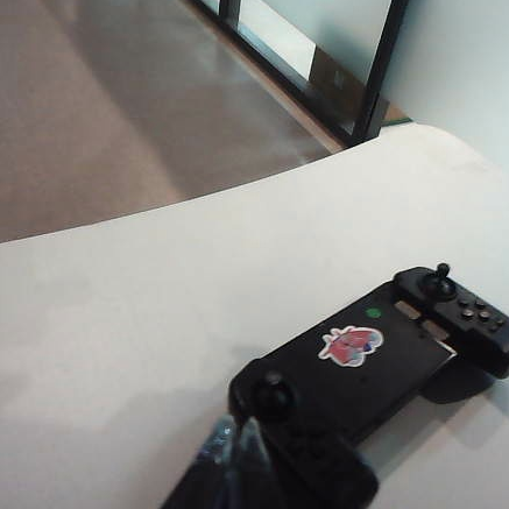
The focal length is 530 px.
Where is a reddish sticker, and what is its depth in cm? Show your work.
Location: (350, 345)
Endpoints: (324, 346), (379, 346)
Apparent span = 379 − 324 = 55 px
Real span ≈ 3.8 cm
Distance from the camera = focal length × real span ÷ apparent span = 530 × 3.8 ÷ 55 = 36.6 cm
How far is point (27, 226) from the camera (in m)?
1.465
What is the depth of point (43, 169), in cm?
165.4
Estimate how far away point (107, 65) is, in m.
2.191
